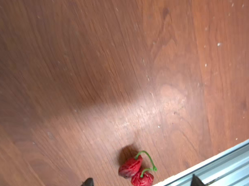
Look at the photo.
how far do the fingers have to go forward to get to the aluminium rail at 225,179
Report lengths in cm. 10.3 centimetres
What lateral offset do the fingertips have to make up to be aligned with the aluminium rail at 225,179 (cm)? Right by 15.3 centimetres
